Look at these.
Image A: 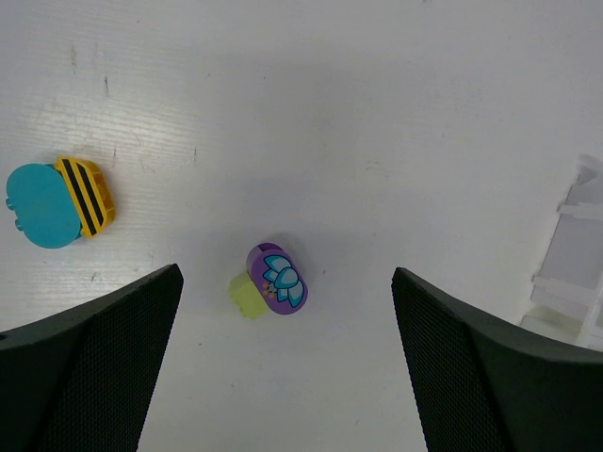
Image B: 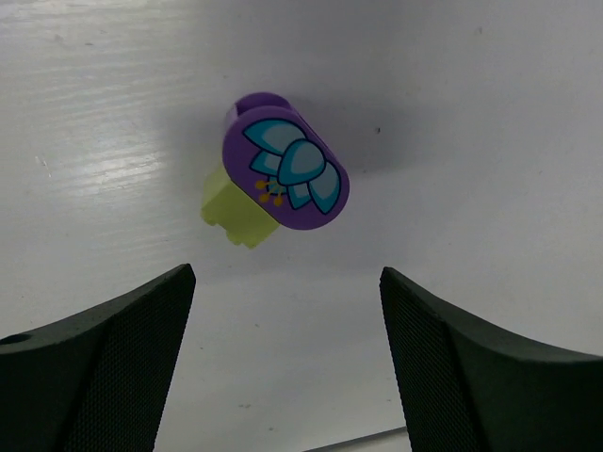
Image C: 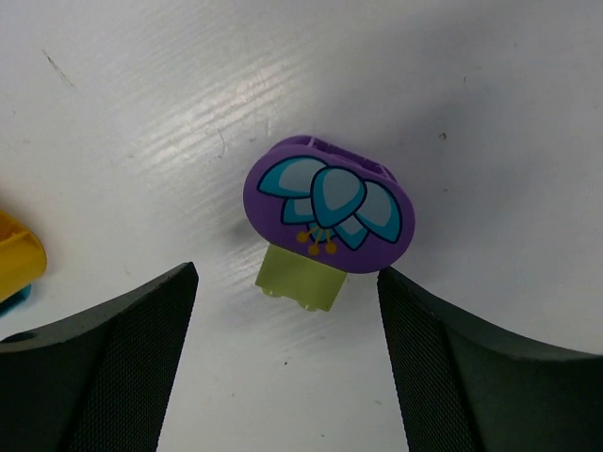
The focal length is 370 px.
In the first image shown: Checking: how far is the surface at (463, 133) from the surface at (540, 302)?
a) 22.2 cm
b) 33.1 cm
a

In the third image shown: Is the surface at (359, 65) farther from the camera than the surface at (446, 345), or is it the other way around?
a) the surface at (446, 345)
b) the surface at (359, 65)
b

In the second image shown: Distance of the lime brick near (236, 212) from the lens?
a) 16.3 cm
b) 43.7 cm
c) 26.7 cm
a

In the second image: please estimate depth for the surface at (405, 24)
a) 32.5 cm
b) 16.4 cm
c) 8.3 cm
b

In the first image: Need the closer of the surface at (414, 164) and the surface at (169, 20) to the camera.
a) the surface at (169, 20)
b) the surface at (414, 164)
a

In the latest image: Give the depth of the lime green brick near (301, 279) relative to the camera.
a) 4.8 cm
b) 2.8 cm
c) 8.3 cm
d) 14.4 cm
d

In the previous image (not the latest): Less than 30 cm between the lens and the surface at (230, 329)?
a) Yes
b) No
a

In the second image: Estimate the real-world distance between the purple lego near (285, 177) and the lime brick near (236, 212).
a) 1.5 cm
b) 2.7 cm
b

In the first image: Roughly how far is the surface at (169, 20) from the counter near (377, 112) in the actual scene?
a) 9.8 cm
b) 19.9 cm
b

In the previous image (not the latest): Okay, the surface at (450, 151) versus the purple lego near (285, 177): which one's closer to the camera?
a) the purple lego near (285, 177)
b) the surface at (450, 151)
a

